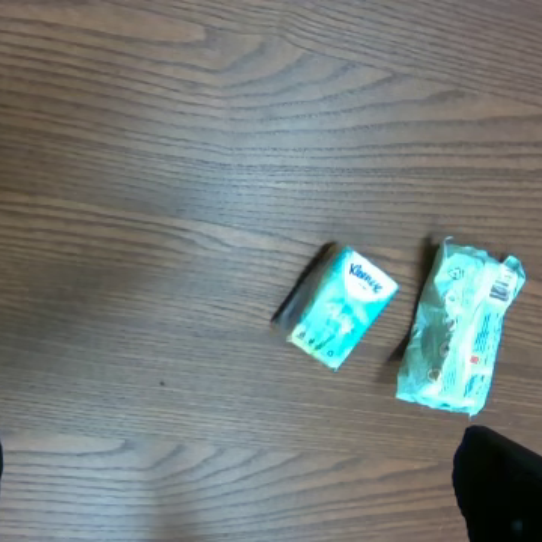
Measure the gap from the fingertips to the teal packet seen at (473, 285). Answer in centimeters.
30.5
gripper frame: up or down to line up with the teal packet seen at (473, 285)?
down
